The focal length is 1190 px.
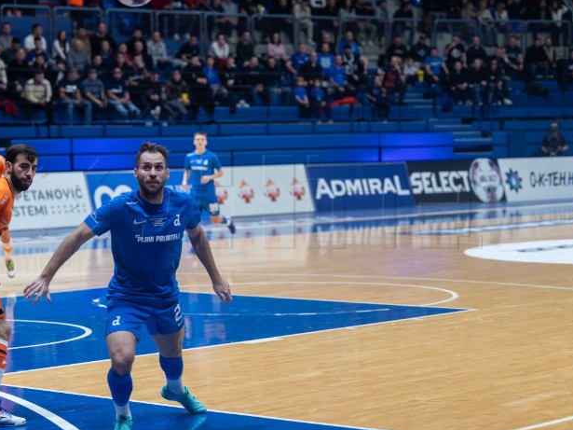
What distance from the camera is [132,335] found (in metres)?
7.52

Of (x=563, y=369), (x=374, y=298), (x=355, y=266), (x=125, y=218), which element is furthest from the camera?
(x=355, y=266)

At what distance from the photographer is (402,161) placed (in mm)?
31567

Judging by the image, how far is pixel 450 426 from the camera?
7651 millimetres

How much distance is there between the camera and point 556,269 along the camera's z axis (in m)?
17.4

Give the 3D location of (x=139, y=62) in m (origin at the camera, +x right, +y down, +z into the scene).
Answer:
(-3.50, -3.61, 28.11)

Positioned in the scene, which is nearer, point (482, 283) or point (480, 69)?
point (482, 283)

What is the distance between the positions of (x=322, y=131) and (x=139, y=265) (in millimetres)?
23467

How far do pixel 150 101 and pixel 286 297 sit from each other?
1411cm

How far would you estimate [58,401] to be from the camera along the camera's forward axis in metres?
8.61

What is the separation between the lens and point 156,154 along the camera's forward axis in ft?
24.8

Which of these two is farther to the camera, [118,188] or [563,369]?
[118,188]

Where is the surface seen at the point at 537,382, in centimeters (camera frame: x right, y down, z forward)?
(190, 127, 908)

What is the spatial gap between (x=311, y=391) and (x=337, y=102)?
23.4 m

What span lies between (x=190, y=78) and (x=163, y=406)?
21.0m

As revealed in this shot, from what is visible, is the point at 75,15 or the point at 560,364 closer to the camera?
the point at 560,364

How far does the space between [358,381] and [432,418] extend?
1.43 m

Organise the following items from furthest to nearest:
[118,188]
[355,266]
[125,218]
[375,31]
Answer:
[375,31], [118,188], [355,266], [125,218]

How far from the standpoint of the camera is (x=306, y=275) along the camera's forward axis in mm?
17194

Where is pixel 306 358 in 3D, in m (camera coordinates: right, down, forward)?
(0.18, 1.25, 10.37)

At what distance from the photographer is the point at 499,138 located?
3441cm

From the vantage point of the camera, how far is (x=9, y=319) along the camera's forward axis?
13.2m

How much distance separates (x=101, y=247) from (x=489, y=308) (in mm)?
10271
